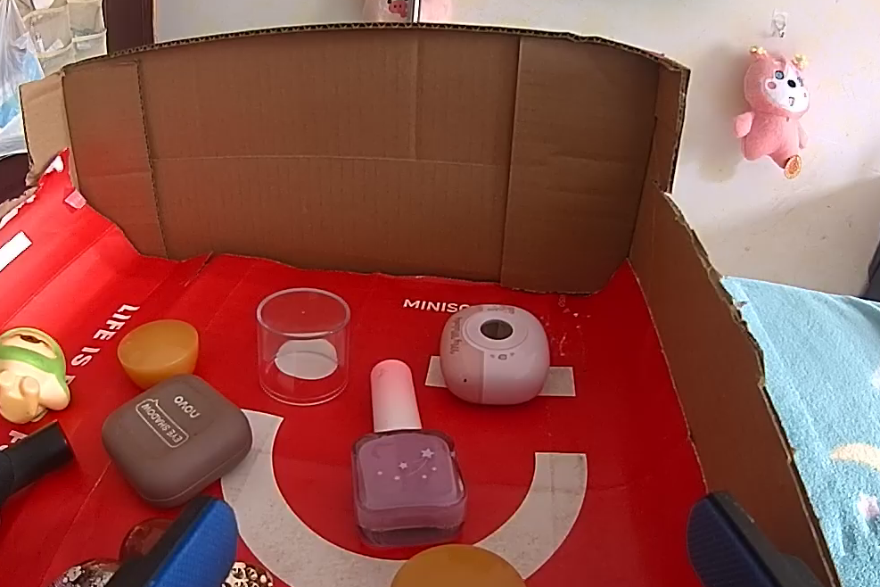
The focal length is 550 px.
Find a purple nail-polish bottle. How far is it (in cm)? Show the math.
Location: (411, 497)
Endpoints: (352, 455), (453, 449)
Apparent span = √((453 - 352)² + (455 - 449)²) = 101 px
Physical span ≈ 3.2 cm
Depth = focal length · physical span / apparent span = 550 · 3.2 / 101 = 17.4 cm
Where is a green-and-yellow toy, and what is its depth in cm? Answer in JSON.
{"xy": [24, 364], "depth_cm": 17.3}
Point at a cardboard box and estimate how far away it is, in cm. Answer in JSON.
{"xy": [490, 155], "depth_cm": 26.0}
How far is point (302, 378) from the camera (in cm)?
22.9
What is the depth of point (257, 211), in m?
0.290
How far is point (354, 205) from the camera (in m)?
0.283
